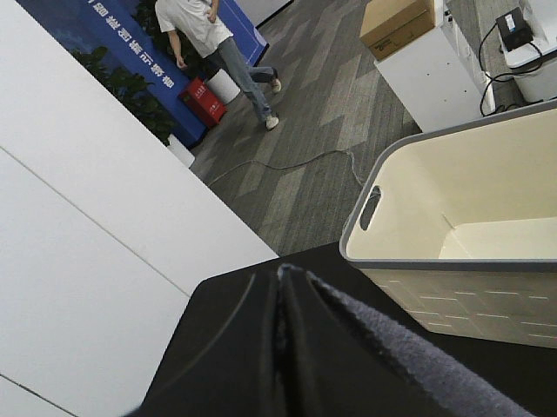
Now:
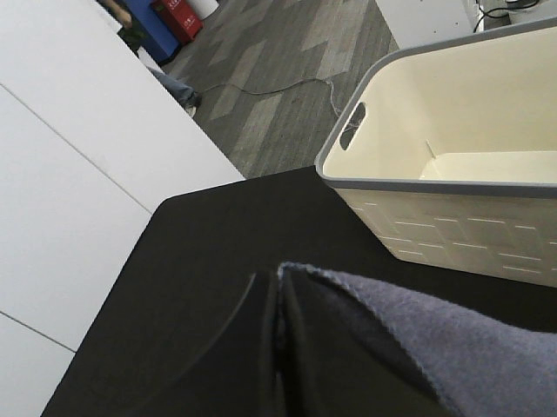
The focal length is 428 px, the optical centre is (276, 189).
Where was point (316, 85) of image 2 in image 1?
[337, 156]
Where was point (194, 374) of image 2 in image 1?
on the gripper
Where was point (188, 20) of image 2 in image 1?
[213, 106]
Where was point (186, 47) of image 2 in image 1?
[212, 130]
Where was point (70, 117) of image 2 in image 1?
[114, 212]
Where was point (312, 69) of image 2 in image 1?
[331, 142]
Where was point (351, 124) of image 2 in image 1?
[368, 206]
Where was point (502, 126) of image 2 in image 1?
[511, 197]
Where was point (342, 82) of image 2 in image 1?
[362, 151]
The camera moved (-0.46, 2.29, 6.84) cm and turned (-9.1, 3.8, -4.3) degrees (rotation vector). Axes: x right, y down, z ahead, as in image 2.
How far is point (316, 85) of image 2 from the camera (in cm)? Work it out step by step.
Same point in image 1: (337, 156)
Lens distortion: small
Corrected for the turn = (337, 156) rotated by (9.1, -3.8, 4.3) degrees = (314, 90)
Shift in y = 90 - 85 = 5 px, too small to triangulate
Depth by eye ≈ 274.6 cm
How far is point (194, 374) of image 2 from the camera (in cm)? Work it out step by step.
Same point in image 1: it moves with the camera, so can't triangulate
Depth by eye ≈ 7.0 cm
